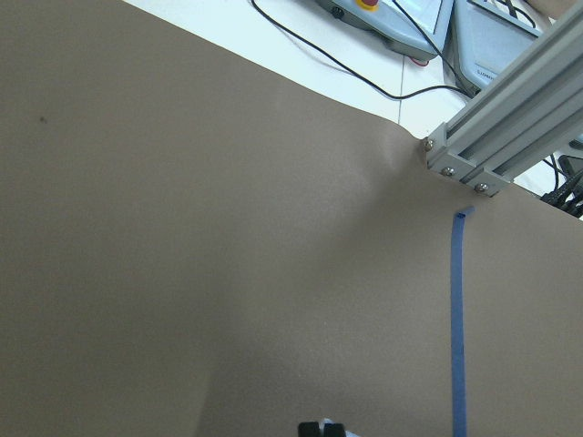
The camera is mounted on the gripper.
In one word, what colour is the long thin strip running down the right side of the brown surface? Blue
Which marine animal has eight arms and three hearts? The octopus
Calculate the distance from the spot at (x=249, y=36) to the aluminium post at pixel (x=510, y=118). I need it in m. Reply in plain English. The estimated distance from the aluminium post at pixel (x=510, y=118) to the spot at (x=249, y=36) is 0.322 m.
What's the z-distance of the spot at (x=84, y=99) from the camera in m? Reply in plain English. From the lens, the spot at (x=84, y=99) is about 0.248 m away.
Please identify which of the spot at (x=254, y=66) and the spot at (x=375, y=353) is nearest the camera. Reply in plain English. The spot at (x=254, y=66) and the spot at (x=375, y=353) differ in depth, and the closer of them is the spot at (x=375, y=353).
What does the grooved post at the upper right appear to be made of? Metal, probably aluminium
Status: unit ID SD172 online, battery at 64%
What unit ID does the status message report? SD172
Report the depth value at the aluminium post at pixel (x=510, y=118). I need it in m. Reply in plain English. The z-distance from the camera to the aluminium post at pixel (x=510, y=118) is 0.280 m.
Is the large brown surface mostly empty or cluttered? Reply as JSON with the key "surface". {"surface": "mostly empty"}
